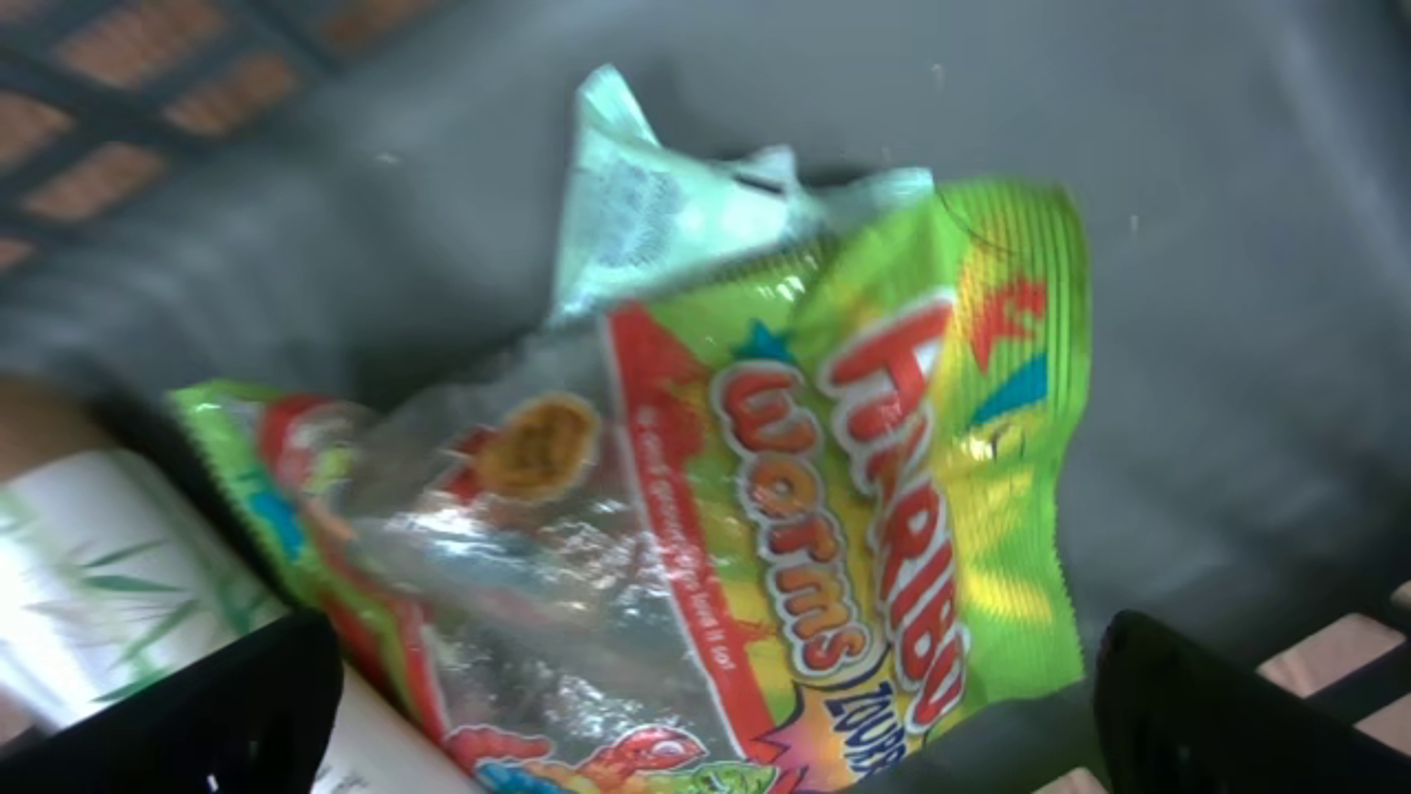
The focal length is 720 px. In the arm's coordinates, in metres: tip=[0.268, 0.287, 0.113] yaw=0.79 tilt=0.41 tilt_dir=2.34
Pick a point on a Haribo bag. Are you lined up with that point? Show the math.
Haribo bag: pixel (708, 526)
Going straight down, the gripper lands at: (701, 575)
Gap right in the picture: about 0.001 m
Gap up in the picture: about 0.010 m
Picture right, in the arm's axes = (cos(yaw), sin(yaw)) = (cos(0.79), sin(0.79)) = (0.704, 0.710)
Picture up, in the arm's axes = (-sin(yaw), cos(yaw)) = (-0.710, 0.704)
Move = gap right * picture right + gap up * picture up = 0.001 * (0.704, 0.710) + 0.010 * (-0.710, 0.704) = (-0.006, 0.008) m
Goal = tip + move = (0.268, 0.287) + (-0.006, 0.008) = (0.262, 0.295) m
Length of the move = sqrt((-0.006)^2 + 0.008^2) = 0.010 m
Lined up (within 0.02 m)? 0.010 < 0.02, so yes
